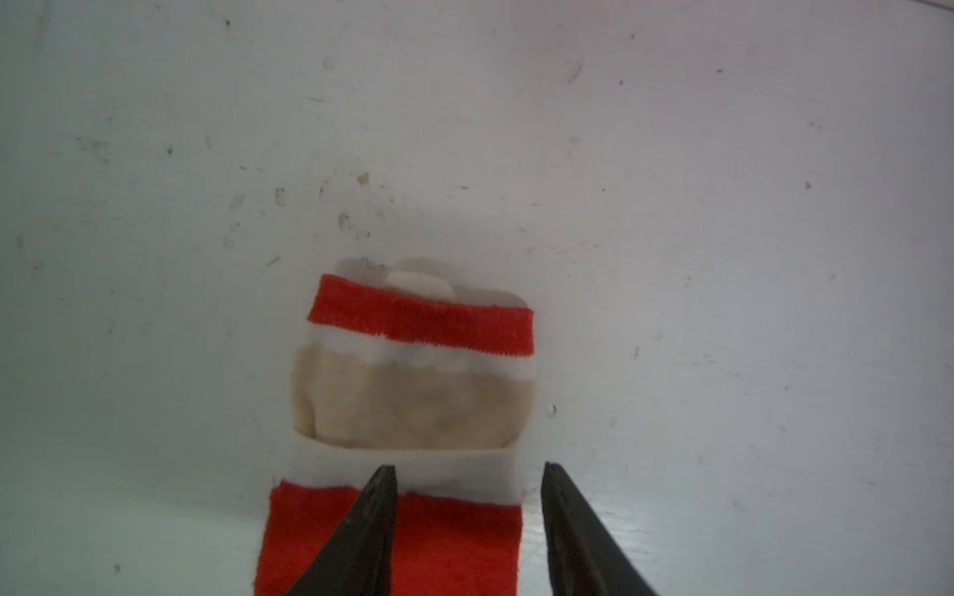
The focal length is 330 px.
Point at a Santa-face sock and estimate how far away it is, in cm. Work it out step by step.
Pixel: (412, 383)
Edges: (299, 436), (513, 455)
Apparent size = √((513 - 299)² + (455 - 436)²) = 215 px
Real size ≈ 6.9 cm
Distance from the camera = focal length · real size / apparent size = 330 · 6.9 / 215 = 10.6 cm
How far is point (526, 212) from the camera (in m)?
0.116
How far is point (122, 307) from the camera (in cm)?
10.5
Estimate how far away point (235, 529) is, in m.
0.108
